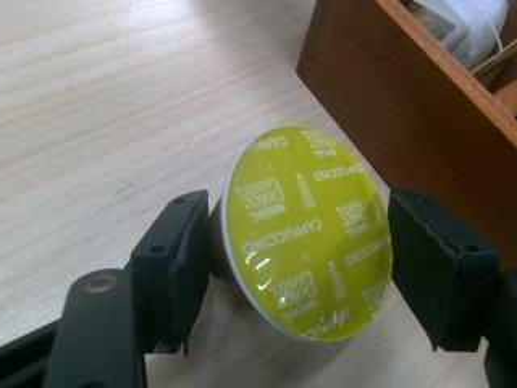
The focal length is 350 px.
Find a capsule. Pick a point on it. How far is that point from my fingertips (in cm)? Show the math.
Where the fingertips would meet: at (295, 217), depth ~ 11.4 cm
Capsule: at (302, 235), depth ~ 7.7 cm
Ahead = object depth - fingertip depth = 7.7 - 11.4 = -3.7 cm
Right of the fingertips ~ -0.1 cm
Down from the fingertips ~ 0.2 cm
Straight-line distance = sqrt(ahead**2 + right**2 + down**2) = sqrt((-3.7)**2 + (-0.1)**2 + 0.2**2) = 3.7 cm
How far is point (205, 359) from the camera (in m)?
0.104
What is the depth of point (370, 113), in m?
0.124
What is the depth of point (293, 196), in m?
0.079
